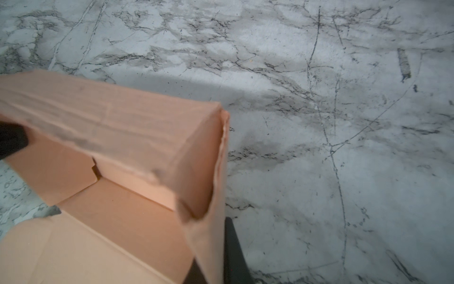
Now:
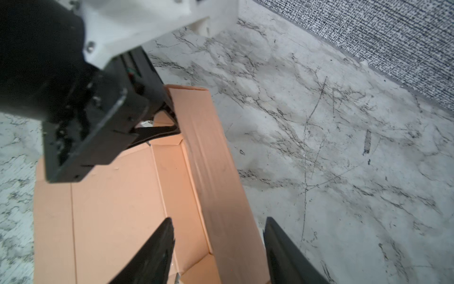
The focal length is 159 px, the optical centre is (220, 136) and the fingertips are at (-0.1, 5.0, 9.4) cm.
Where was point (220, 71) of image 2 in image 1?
[185, 45]
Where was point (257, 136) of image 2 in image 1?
[246, 104]
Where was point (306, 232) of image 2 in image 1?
[349, 212]
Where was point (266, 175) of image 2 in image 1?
[270, 147]
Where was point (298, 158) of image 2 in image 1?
[308, 114]
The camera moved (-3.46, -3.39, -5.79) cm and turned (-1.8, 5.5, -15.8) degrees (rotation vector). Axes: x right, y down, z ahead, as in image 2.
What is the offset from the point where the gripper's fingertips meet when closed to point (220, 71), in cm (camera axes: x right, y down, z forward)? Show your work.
Same point in image 1: (185, 45)
Lens distortion: small
Without the rotation = (185, 45) rotated by (1.8, -5.5, 15.8) degrees = (196, 28)
Shift in y = 28 - 71 = -43 px
Pixels from centre = 28 - 136 = -108 px
Depth = (focal length * move down - pixels from centre * move ahead) / shift = (159 * (-3.39) - (-108) * (-5.79)) / (-43) = (-539.01 - 625.32) / (-43) = -1164.33 / (-43) = 27.1 cm
Right of the camera: about 0.1 cm
Down from the camera: about -10.3 cm
From the fingertips = (right, down, depth) - fingertips = (0.1, -10.3, 27.1) - (-0.1, 5.0, 9.4) = (0.2, -15.3, 17.7) cm
Would the fingertips close on that exact spot? no
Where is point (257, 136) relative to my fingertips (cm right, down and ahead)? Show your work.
Same point in image 1: (246, 104)
Lens distortion: small
Without the rotation = (246, 104) rotated by (1.8, -5.5, 15.8) degrees = (239, 105)
Shift in y = 105 - 136 = -31 px
Pixels from centre = 105 - 136 = -31 px
Depth = (focal length * move down - pixels from centre * move ahead) / shift = (159 * (-3.39) - (-31) * (-5.79)) / (-31) = (-539.01 - 179.49) / (-31) = -718.5 / (-31) = 23.2 cm
Right of the camera = (x - centre x) * depth / focal length = (257 - 220) * 23.2 / 159 = 5.4 cm
Down from the camera = (y - centre y) * depth / focal length = (136 - 136) * 23.2 / 159 = 0.0 cm
From the fingertips = (right, down, depth) - fingertips = (5.4, 0.0, 23.2) - (-0.1, 5.0, 9.4) = (5.5, -5.0, 13.8) cm
Would the fingertips close on that exact spot? no
